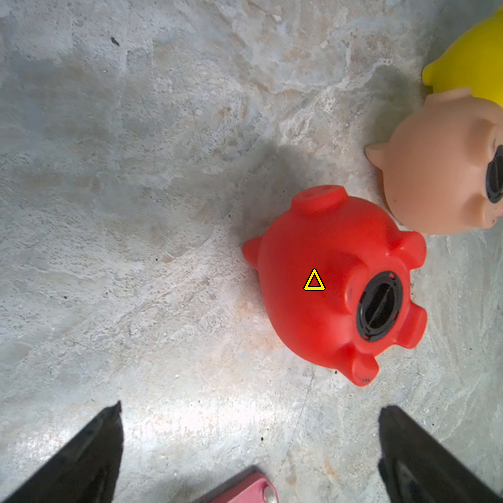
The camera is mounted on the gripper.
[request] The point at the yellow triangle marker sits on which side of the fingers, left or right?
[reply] right
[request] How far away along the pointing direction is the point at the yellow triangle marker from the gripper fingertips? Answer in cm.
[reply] roughly 7.6 cm
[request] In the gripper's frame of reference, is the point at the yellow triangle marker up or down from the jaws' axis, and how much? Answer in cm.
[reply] up by 0.4 cm
